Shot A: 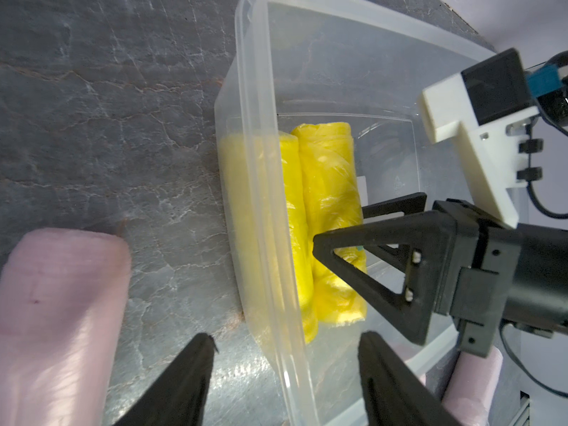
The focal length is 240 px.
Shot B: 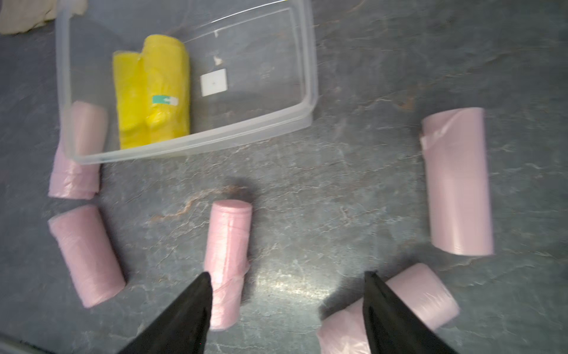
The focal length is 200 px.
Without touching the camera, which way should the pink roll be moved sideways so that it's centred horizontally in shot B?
right
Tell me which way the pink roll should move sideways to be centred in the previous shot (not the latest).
left
